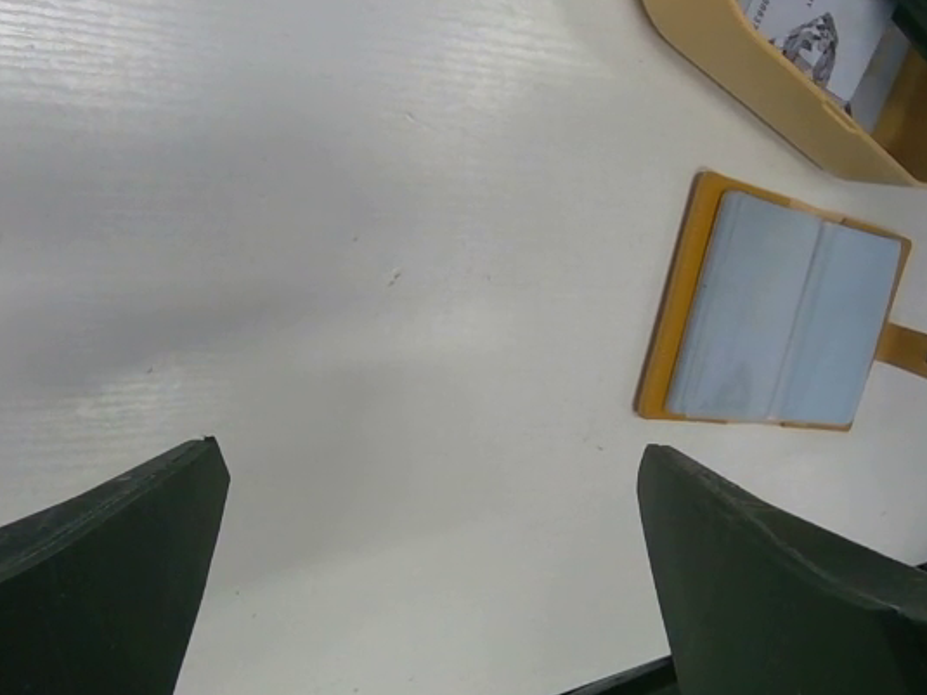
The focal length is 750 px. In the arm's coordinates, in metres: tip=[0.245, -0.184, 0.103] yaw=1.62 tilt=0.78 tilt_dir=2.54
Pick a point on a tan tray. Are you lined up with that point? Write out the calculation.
Tan tray: pixel (919, 148)
Where the gripper would land, going straight down: (282, 347)
Offset right in the picture ≈ 0.289 m
Offset up in the picture ≈ 0.059 m
Picture right, in the arm's axes = (cos(yaw), sin(yaw)) = (cos(1.62), sin(1.62)) = (-0.049, 0.999)
Picture up, in the arm's axes = (-sin(yaw), cos(yaw)) = (-0.999, -0.049)
Move = offset right * picture right + offset up * picture up = 0.289 * (-0.049, 0.999) + 0.059 * (-0.999, -0.049) = (-0.073, 0.286) m
Target = tip + move = (0.245, -0.184) + (-0.073, 0.286) = (0.172, 0.102) m
Distance to move = sqrt((-0.073)^2 + 0.286^2) = 0.295 m
Lined up (within 0.02 m)? 0.295 >= 0.02, so no
